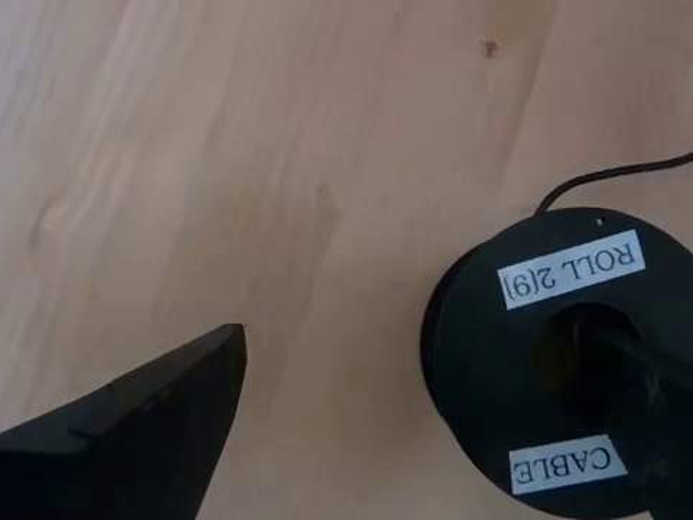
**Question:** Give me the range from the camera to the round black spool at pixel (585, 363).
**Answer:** I'd estimate 0.099 meters.

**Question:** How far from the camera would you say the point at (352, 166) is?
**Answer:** Close to 0.141 meters.

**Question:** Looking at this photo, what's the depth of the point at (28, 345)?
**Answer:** It's roughly 0.141 meters from the lens.

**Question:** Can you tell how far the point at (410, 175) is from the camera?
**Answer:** Roughly 0.140 meters.

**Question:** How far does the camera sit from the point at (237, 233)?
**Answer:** I'd say 0.141 meters.

